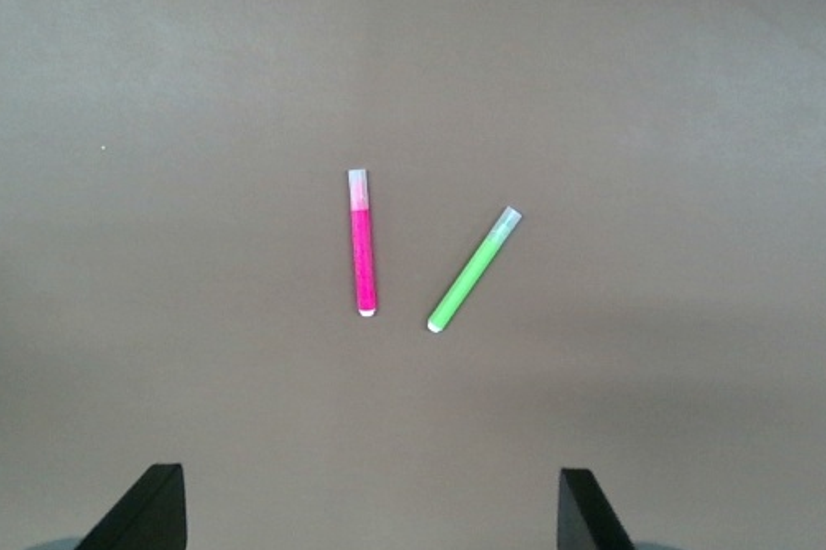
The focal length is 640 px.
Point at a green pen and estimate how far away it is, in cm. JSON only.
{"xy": [491, 246], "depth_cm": 57.4}
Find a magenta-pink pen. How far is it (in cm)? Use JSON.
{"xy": [359, 177], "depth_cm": 56.7}
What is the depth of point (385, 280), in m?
0.586
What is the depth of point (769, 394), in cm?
61.1
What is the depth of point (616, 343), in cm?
60.0
